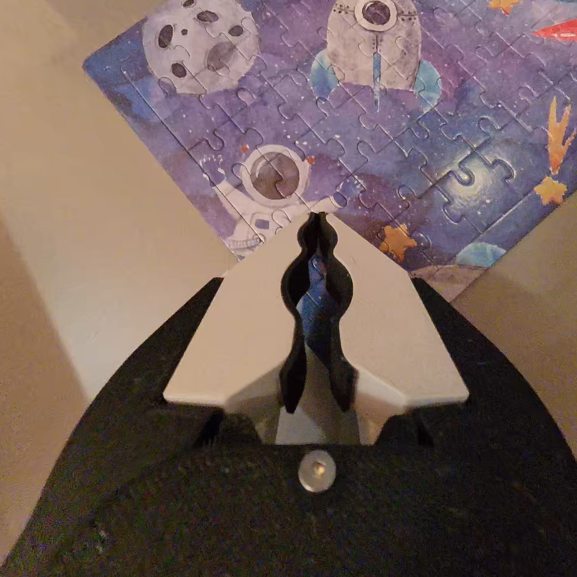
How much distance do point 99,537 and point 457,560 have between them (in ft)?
0.16

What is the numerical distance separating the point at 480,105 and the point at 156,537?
194 mm

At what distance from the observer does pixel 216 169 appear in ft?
0.52

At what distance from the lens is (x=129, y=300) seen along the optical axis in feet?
0.52

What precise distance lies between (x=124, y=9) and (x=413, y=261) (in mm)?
204

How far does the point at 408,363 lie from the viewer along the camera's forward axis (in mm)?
72

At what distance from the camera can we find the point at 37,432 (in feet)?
0.53

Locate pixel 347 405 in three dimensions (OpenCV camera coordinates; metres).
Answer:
(0.015, 0.028, 0.080)

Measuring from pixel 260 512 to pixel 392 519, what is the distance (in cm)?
1.9

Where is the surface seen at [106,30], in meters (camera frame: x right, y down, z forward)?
(-0.097, -0.139, 0.168)

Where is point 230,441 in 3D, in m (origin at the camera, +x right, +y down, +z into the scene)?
(-0.010, 0.027, 0.062)

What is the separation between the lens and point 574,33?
0.448ft

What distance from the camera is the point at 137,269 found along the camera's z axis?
0.16 metres

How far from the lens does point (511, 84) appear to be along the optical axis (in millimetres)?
140

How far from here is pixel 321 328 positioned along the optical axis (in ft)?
0.48

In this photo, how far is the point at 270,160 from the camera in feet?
0.51
